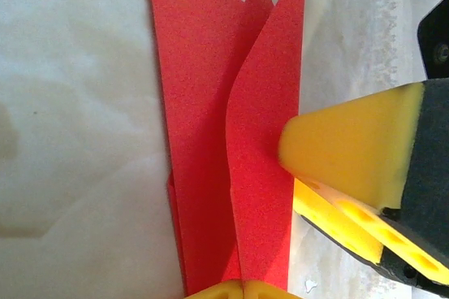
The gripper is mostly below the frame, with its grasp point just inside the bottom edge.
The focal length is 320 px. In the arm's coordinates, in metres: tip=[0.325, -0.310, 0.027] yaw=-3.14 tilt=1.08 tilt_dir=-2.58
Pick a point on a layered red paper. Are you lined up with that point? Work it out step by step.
Layered red paper: at (222, 43)
Spot straight below the gripper: (211, 289)
Error right in the image ≈ -0.002 m
Error up in the image ≈ 0.077 m
Image right, in the arm's axes = (cos(yaw), sin(yaw)) = (cos(-3.14), sin(-3.14)) = (-1.000, -0.002)
Image up, in the arm's axes = (-sin(yaw), cos(yaw)) = (0.002, -1.000)
Move = error right × image right + error up × image up = -0.002 × (-1.000, -0.002) + 0.077 × (0.002, -1.000) = (0.002, -0.077) m
Goal = tip + move = (0.325, -0.310) + (0.002, -0.077) = (0.327, -0.387) m
Distance to move = √(0.002² + (-0.077)²) = 0.077 m
Lined up (within 0.02 m)? 0.077 ≥ 0.02, so no
